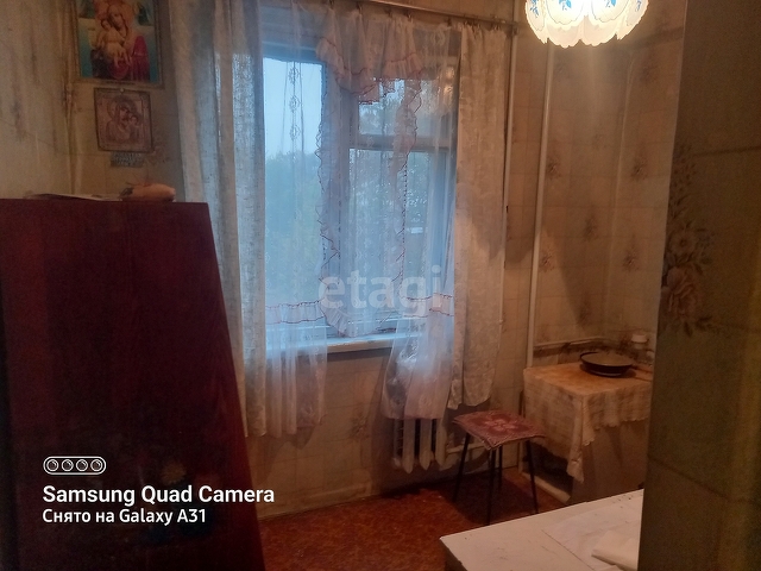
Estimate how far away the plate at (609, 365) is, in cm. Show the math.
Endpoints: (580, 360), (632, 366)
Real span ≈ 30.1 cm
Apparent span = √((632 - 580)² + (366 - 360)²) = 52 px
Focal length ≈ 550 px
Depth = focal length × real span / apparent span = 550 × 30.1 / 52 = 318.4 cm
